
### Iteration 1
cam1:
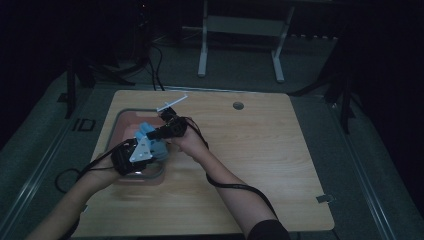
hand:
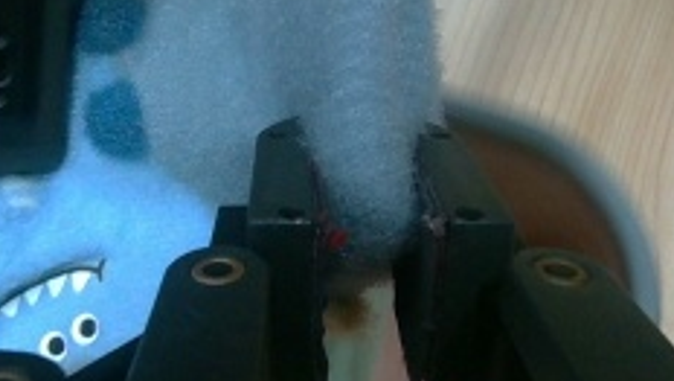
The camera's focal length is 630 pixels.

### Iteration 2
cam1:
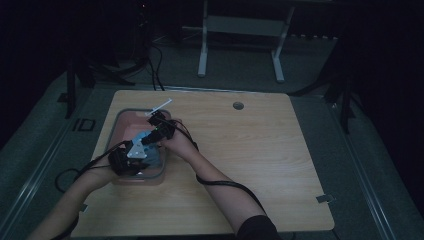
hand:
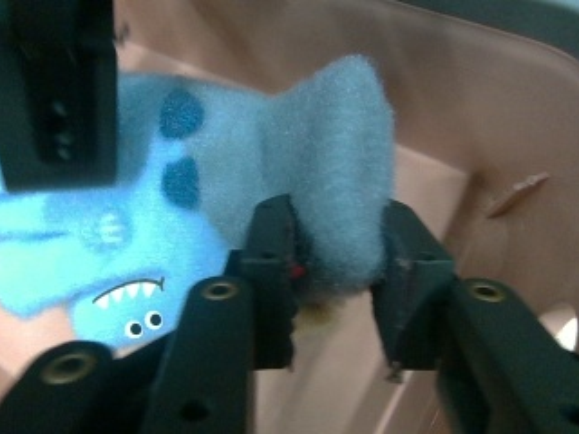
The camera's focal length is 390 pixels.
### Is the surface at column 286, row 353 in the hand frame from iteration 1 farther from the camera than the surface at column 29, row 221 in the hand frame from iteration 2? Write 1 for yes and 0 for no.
0

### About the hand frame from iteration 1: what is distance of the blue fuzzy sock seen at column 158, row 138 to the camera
11.8 centimeters

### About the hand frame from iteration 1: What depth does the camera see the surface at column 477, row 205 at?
7.9 centimeters

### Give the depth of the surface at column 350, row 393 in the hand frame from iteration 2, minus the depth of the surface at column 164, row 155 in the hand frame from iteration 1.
3.8 centimeters

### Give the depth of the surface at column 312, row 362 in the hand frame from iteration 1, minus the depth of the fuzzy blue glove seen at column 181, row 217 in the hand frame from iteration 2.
-4.1 centimeters

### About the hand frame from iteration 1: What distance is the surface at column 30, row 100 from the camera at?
10.7 centimeters

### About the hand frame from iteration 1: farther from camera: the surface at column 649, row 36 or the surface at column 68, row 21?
The surface at column 649, row 36

